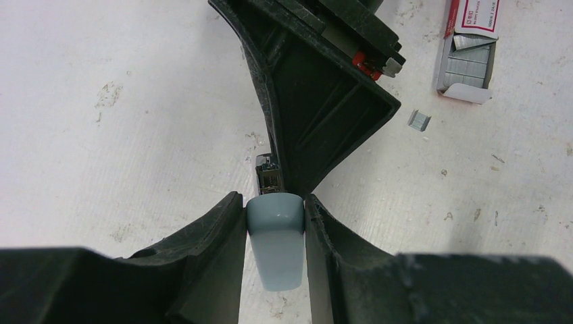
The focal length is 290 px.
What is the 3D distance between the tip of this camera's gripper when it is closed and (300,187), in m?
0.024

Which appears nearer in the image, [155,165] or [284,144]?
[284,144]

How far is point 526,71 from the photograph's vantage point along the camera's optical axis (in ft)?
0.825

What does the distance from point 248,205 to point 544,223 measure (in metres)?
0.263

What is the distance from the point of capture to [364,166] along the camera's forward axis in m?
0.251

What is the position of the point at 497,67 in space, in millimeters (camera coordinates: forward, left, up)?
(252, -186, 86)

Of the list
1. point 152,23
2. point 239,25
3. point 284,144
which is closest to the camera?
point 239,25

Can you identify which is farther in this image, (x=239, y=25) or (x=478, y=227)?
(x=478, y=227)

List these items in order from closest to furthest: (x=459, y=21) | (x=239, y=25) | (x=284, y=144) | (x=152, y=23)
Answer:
(x=239, y=25) → (x=284, y=144) → (x=459, y=21) → (x=152, y=23)

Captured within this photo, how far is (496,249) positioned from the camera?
24.5 cm

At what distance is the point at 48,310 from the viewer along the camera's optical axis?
0.100ft

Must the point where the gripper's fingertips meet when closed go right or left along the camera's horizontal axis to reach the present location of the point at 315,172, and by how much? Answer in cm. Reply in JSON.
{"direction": "right", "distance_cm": 2.3}

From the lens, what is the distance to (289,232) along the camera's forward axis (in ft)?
0.439

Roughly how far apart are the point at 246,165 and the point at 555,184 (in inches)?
10.42

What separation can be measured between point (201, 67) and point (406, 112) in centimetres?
18.4

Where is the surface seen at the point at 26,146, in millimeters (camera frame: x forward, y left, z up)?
(257, 229, 17)

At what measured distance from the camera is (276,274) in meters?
0.166

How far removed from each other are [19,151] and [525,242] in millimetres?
447

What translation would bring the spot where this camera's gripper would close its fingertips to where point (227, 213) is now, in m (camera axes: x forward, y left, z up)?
(-0.041, 0.016, -0.001)

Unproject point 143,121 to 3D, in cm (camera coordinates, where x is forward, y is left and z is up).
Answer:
(25.6, 12.4, 3.8)

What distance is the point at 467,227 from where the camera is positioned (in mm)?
247

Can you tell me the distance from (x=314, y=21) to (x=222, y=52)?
0.520ft

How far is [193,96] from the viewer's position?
256mm

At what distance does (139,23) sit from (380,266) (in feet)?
0.979

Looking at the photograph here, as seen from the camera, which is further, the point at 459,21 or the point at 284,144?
the point at 459,21

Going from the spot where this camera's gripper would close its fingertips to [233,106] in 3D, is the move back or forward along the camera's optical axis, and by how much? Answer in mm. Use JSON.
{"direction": "forward", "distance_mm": 105}

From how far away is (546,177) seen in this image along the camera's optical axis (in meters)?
0.247
